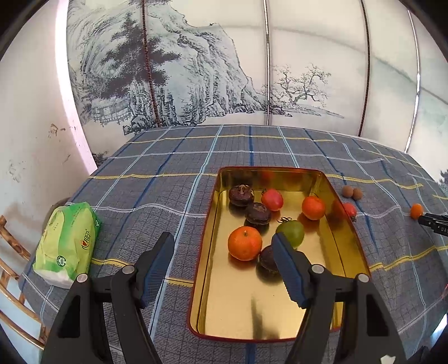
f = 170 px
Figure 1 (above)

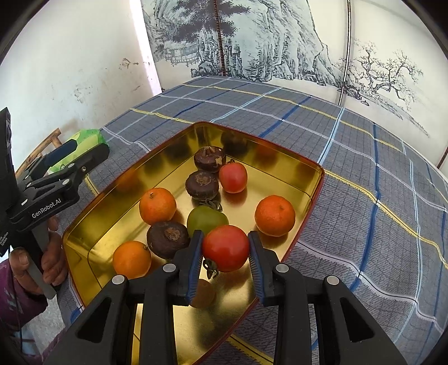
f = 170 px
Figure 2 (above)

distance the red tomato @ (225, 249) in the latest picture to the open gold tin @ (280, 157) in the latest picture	5.0 in
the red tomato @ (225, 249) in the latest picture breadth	1.2 in
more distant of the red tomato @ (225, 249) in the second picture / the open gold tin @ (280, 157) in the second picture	The open gold tin
